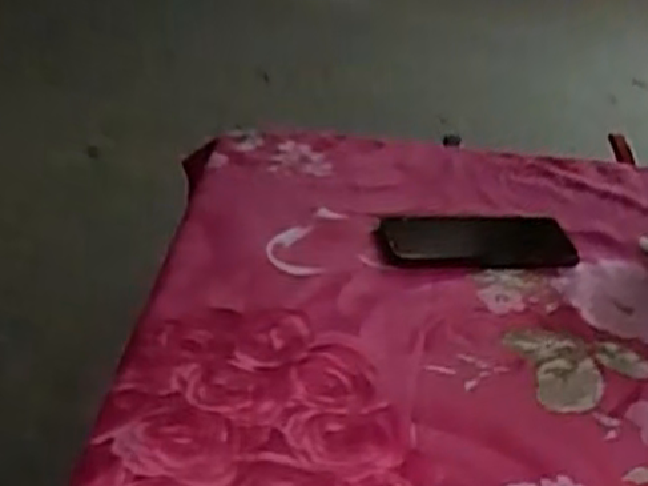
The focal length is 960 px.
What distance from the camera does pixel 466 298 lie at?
27.85 inches

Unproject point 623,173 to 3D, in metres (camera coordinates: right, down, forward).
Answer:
(0.280, -0.065, 0.882)

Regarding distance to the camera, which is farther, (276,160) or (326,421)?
(276,160)

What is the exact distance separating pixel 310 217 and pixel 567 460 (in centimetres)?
31.7

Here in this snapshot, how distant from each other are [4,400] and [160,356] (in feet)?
3.55

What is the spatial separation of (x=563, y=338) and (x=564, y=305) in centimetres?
4.0

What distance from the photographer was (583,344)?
26.54 inches

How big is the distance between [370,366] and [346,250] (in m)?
0.12

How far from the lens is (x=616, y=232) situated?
0.81 meters

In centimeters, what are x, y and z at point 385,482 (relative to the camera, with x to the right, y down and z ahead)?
(3.6, 13.9, 55.0)

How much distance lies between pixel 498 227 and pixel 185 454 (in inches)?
13.56

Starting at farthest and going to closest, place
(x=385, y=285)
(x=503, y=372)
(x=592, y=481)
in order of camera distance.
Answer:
(x=385, y=285) > (x=503, y=372) > (x=592, y=481)

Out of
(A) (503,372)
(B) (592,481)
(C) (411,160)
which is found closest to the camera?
(B) (592,481)

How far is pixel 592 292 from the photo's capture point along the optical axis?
726 millimetres

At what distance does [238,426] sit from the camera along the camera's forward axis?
585 mm

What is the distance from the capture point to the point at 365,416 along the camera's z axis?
596mm

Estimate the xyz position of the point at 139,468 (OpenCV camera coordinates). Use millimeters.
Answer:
(-105, 128, 551)

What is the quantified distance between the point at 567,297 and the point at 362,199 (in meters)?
0.19

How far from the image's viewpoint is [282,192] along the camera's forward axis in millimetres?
824

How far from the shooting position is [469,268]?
0.75m

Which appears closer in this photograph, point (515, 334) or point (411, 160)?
point (515, 334)

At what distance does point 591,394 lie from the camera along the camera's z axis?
2.038 ft

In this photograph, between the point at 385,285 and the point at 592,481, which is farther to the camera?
the point at 385,285
